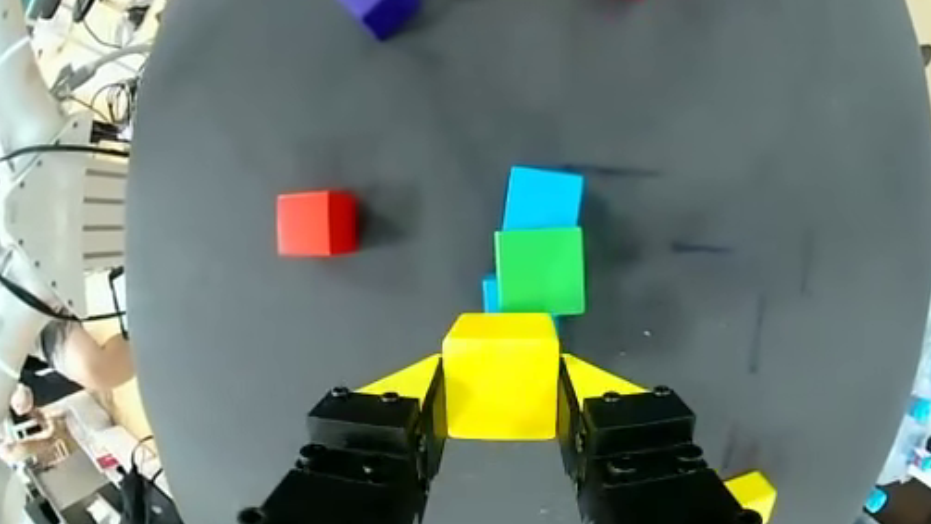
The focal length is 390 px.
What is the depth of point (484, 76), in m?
0.191
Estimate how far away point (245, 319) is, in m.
0.195
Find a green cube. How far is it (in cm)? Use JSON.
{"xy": [537, 260], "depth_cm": 13.0}
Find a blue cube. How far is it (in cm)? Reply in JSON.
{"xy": [543, 195], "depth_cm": 16.0}
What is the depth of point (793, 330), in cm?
18.4
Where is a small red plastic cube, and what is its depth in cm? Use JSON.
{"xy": [315, 221], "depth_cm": 16.3}
